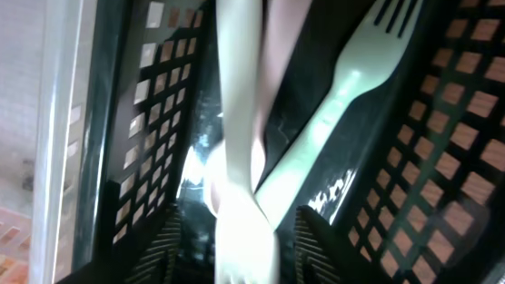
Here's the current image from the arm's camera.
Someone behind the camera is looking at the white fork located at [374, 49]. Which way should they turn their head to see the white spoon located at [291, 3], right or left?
left
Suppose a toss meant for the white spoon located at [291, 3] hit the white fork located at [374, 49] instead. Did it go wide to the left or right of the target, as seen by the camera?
right
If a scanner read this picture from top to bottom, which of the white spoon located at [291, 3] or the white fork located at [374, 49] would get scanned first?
the white spoon
